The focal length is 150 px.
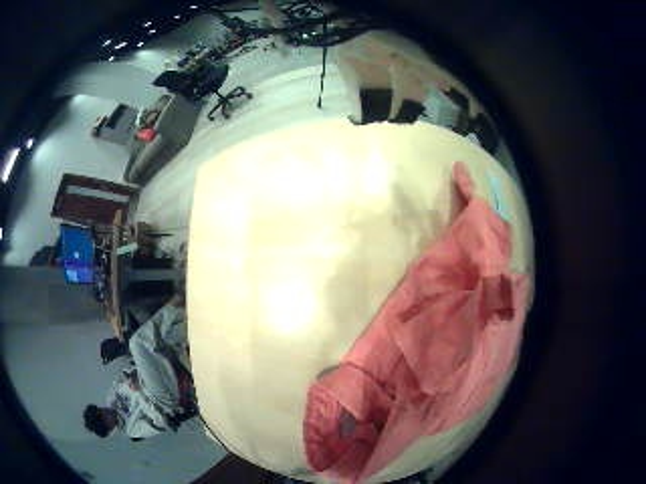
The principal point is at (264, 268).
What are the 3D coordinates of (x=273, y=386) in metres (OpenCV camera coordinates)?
(0.014, 0.176, 0.188)

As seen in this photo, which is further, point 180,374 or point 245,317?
point 180,374

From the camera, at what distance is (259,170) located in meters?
0.205

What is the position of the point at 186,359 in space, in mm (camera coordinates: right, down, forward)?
(-654, 777, 1066)

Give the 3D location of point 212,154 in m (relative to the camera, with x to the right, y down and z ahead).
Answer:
(-0.576, -1.287, 1.393)

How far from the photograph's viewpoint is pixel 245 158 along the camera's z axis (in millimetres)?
220

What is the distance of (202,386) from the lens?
0.278m

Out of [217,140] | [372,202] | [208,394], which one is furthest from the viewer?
[217,140]

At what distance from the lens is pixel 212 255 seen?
0.249m

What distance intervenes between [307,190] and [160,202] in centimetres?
272.1

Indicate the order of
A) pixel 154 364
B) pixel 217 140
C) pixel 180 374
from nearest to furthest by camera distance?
pixel 154 364, pixel 180 374, pixel 217 140

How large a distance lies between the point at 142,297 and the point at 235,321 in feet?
6.435

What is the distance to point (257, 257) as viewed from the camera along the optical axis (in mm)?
204

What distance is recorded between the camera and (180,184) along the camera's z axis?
1707 mm

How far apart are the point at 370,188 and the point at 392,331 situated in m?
0.150

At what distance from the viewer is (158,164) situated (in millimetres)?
2139

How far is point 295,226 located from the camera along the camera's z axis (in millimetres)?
177

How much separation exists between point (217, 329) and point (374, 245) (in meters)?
0.260

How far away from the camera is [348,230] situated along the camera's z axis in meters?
0.147

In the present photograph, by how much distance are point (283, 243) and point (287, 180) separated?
8.6cm

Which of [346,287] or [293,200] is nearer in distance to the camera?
[346,287]
